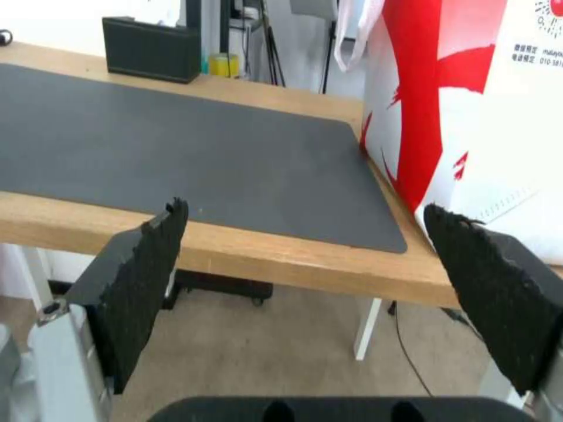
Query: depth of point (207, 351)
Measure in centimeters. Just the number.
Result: 123.8
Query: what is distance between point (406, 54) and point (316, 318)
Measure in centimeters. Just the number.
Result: 128.3
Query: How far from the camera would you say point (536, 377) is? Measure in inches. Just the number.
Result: 3.1
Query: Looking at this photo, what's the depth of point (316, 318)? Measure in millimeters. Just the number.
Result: 1460
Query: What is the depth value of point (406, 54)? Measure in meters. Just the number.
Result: 0.299
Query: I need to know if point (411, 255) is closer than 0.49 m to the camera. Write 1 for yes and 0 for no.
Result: 1
